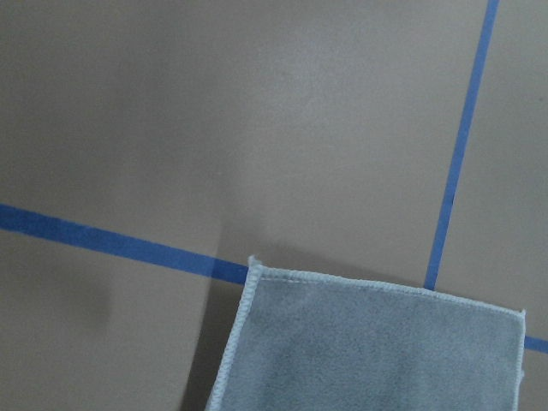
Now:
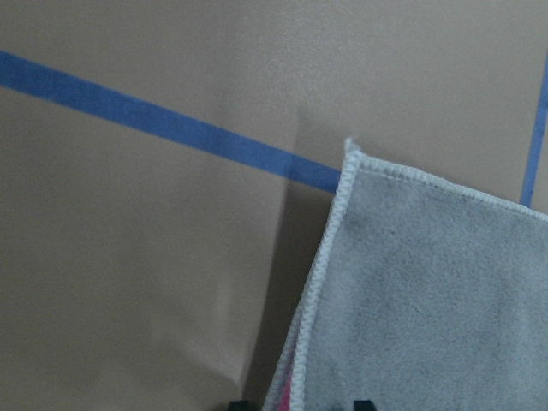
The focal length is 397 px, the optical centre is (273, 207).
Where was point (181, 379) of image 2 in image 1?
out of view
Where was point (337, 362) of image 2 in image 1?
out of view
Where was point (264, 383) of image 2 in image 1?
out of view
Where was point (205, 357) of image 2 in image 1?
out of view
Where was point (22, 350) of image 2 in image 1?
out of view
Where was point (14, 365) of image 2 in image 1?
out of view
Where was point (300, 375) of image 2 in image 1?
out of view
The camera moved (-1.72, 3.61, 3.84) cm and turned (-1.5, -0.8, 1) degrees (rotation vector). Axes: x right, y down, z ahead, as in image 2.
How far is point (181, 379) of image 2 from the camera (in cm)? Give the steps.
Match in image 1: out of view, so can't triangulate
Depth ≈ 14.7 cm
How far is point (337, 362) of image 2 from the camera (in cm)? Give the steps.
Match in image 1: out of view, so can't triangulate
Depth ≈ 17.1 cm
